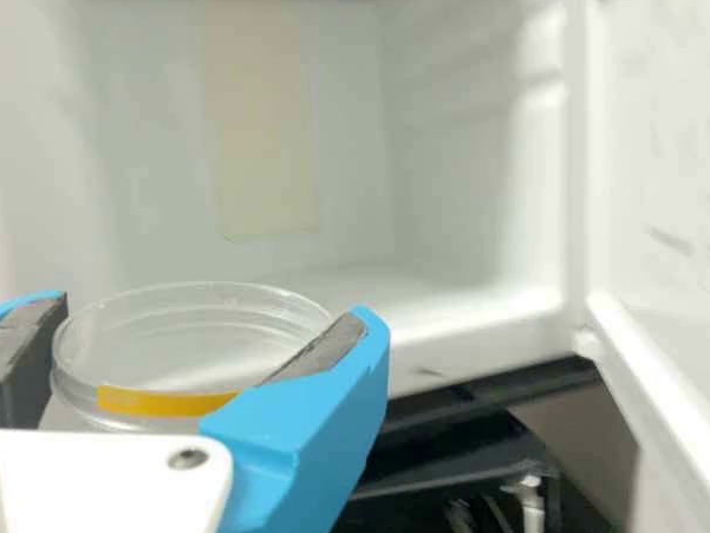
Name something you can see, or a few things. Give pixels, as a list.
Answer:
- dish (187,349)

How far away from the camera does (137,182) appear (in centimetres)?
48.3

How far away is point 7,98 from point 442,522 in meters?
0.44

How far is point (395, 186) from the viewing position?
53.9 centimetres

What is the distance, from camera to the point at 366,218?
1.787 feet

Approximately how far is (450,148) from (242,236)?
0.22 m

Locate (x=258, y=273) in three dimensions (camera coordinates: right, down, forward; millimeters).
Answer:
(-96, 7, 529)

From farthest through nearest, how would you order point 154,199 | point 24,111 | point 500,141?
point 154,199 → point 500,141 → point 24,111

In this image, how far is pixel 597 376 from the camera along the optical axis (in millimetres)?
329

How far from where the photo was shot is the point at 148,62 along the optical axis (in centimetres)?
47.0

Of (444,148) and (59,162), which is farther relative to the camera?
(444,148)

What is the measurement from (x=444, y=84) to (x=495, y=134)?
7.9cm

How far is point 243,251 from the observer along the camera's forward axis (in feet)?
1.71

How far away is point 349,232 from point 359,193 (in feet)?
0.13

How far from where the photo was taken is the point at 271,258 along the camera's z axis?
0.53 meters

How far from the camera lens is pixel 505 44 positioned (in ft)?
1.11

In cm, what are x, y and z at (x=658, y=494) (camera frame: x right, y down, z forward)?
(19.4, 14.6, 34.1)

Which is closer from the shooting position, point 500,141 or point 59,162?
point 59,162
